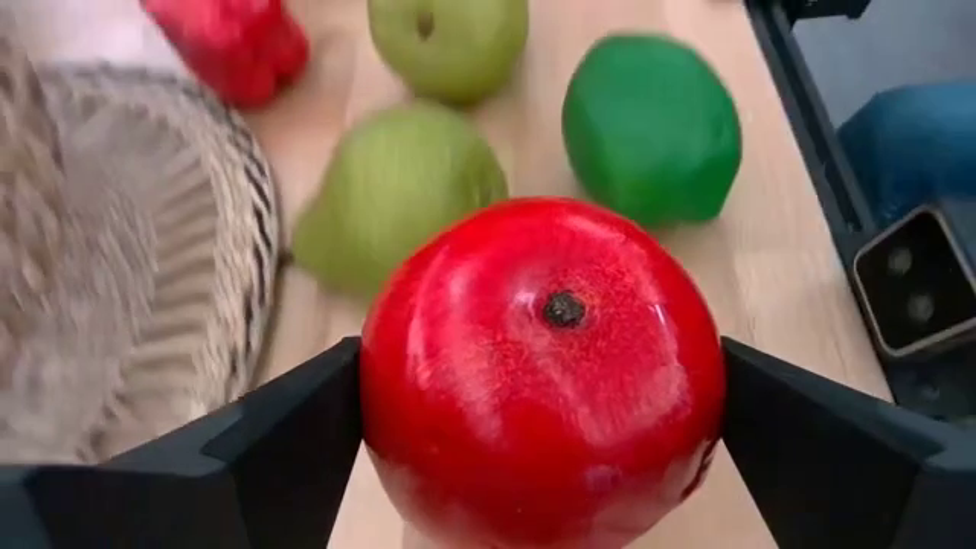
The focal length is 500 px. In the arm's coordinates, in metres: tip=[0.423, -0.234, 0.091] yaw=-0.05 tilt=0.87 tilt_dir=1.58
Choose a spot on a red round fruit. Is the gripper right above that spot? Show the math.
Red round fruit: pixel (542, 366)
Going straight down, the gripper lands at: (537, 365)
Gap right in the picture ≈ 0.001 m
Gap up in the picture ≈ -0.011 m
Picture right, in the arm's axes = (cos(yaw), sin(yaw)) = (cos(-0.05), sin(-0.05)) = (0.999, -0.050)
Picture up, in the arm's axes = (-sin(yaw), cos(yaw)) = (0.050, 0.999)
Move = gap right × picture right + gap up × picture up = 0.001 × (0.999, -0.050) + (-0.011) × (0.050, 0.999) = (0.000, -0.011) m
New position = tip + move = (0.423, -0.234) + (0.000, -0.011) = (0.423, -0.245) m
Length of the move = √(0.000² + (-0.011)²) = 0.011 m
Lined up (within 0.02 m)? 0.011 < 0.02, so yes
